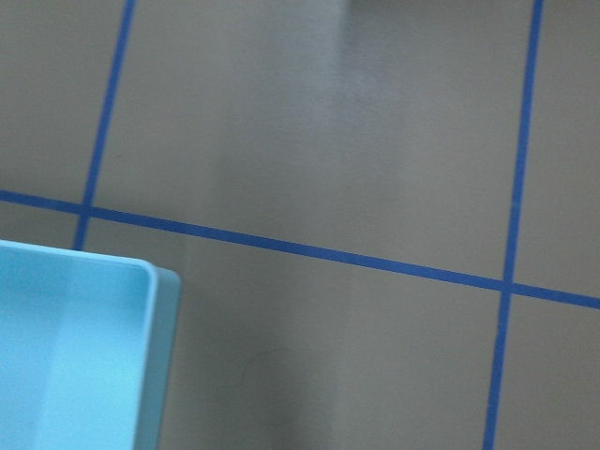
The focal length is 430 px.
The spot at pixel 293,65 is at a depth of 420 mm.
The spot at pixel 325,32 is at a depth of 423 mm.
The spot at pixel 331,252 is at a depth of 406 mm.
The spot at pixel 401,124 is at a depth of 416 mm.
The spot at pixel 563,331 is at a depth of 401 mm.
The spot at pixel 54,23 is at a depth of 419 mm.
